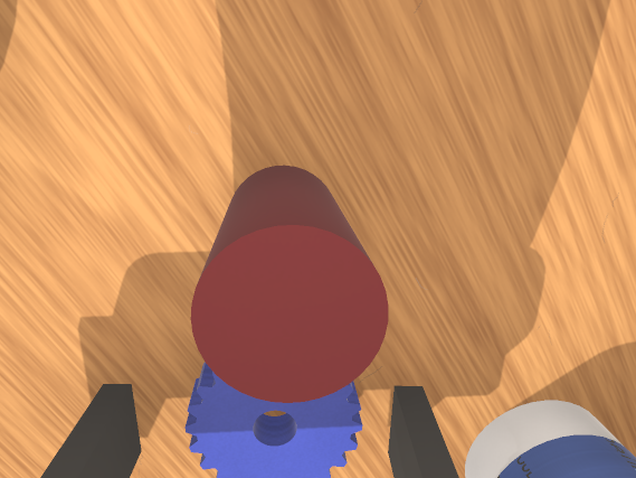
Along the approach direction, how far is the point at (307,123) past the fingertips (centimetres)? approximately 0.8 centimetres
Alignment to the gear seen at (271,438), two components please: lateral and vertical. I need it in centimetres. 0.2 centimetres to the right, then 0.4 centimetres down
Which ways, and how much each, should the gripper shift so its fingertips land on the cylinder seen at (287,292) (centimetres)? 0.9 centimetres to the right, then 6.0 centimetres up, then 4.7 centimetres back
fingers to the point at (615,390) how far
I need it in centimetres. approximately 10.7 centimetres
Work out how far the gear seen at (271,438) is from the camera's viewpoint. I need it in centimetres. approximately 12.5 centimetres
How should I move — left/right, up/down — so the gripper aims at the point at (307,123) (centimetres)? 1.2 centimetres to the right, then 7.8 centimetres up
